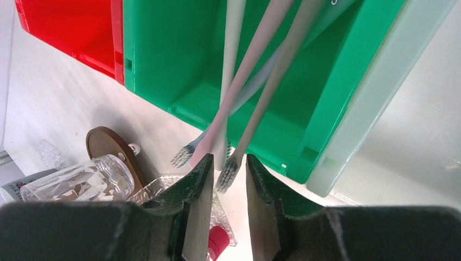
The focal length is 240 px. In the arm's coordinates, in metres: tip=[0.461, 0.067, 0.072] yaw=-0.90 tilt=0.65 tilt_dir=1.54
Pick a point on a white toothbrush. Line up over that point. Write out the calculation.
White toothbrush: at (219, 149)
Spot straight below the gripper: (230, 157)
Offset right in the image ≈ -0.009 m
Offset up in the image ≈ 0.002 m
Image right, in the arm's axes = (cos(yaw), sin(yaw)) = (cos(-0.90), sin(-0.90)) = (0.622, -0.783)
Image up, in the arm's axes = (-sin(yaw), cos(yaw)) = (0.783, 0.622)
Move = offset right × image right + offset up × image up = -0.009 × (0.622, -0.783) + 0.002 × (0.783, 0.622) = (-0.004, 0.008) m
Target = tip + move = (0.461, 0.067) + (-0.004, 0.008) = (0.457, 0.075) m
Distance to move = √((-0.004)² + 0.008²) = 0.009 m
Lined up before the move (within 0.02 m)? 0.009 < 0.02, so yes
